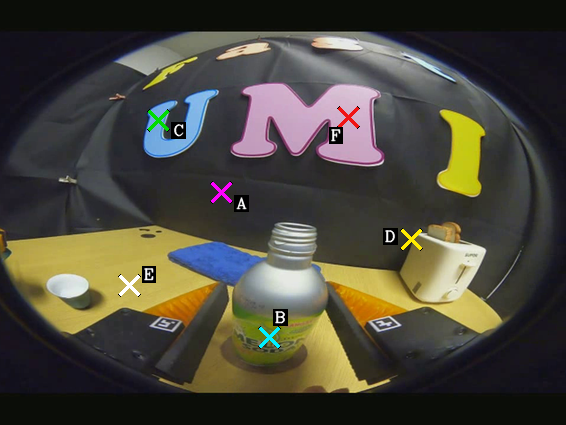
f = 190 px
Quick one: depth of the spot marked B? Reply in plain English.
It's 9.8 cm away.

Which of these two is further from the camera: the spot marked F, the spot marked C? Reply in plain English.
Farther: the spot marked C

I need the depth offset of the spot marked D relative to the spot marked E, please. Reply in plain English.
It's 20.2 cm deeper.

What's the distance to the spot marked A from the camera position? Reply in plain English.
I'd estimate 50.4 cm.

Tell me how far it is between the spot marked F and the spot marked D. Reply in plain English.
It comes to 39.6 cm.

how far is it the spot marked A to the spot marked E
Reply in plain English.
Around 36.8 cm.

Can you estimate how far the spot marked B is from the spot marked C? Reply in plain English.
Around 72.0 cm, point to point.

